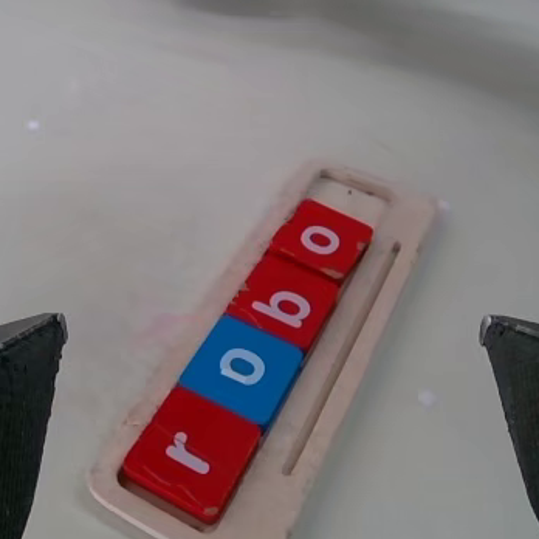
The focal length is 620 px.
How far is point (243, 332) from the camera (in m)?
0.204
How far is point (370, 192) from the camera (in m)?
0.260
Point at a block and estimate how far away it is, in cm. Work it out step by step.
Position in the image: (191, 457)
Endpoints: (147, 426), (239, 480)
Size in pixels = sqrt((239 - 147)^2 + (480 - 426)^2) = 107 px
True size: about 3.1 cm
Distance = focal length * true size / size in pixels = 620 * 3.1 / 107 = 18.0 cm
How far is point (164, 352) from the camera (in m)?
0.209
